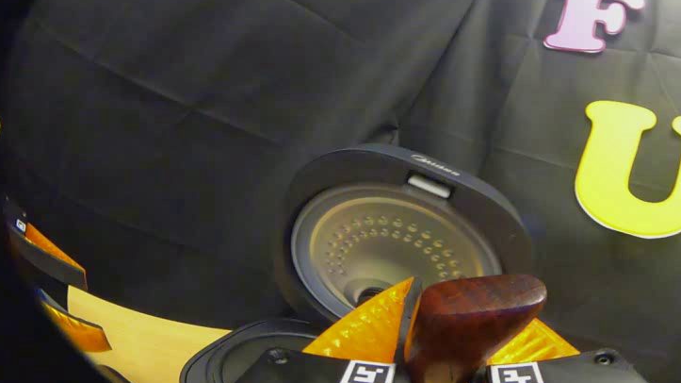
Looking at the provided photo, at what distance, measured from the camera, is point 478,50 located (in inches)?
29.47

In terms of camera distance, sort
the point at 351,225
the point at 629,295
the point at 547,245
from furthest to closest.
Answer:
the point at 547,245
the point at 629,295
the point at 351,225

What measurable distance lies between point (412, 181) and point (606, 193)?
1.557 feet

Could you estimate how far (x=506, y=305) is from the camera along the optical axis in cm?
6.1

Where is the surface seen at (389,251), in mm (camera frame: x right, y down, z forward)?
(39, 57, 248)

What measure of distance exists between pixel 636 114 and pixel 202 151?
1.039 meters

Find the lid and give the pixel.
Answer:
(389,236)

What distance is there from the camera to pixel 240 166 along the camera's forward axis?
2.675 feet

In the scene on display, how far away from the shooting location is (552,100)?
1.769ft

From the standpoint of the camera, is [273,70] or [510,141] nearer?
[510,141]

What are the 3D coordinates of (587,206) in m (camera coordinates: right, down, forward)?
(0.452, 0.048, 0.430)

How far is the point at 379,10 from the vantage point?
785 millimetres

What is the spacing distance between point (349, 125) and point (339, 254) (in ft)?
2.112

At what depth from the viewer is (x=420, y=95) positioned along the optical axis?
0.855m

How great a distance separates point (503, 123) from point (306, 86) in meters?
0.542

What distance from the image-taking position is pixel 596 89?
17.87 inches

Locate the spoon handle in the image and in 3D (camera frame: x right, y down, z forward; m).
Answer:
[466,322], at (0.027, 0.037, 0.063)

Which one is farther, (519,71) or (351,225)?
(519,71)

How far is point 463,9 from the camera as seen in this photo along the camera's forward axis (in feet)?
2.800
